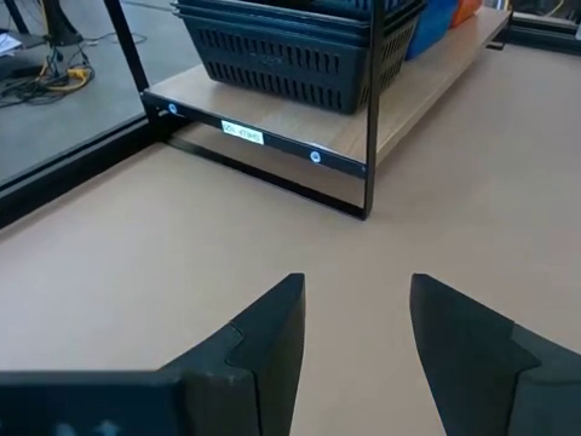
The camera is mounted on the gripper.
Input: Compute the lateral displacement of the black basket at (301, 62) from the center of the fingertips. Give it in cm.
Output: 2.5 to the left
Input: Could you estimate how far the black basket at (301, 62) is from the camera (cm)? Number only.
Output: 26.3
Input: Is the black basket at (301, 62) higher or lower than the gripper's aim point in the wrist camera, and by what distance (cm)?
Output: 6.6 up
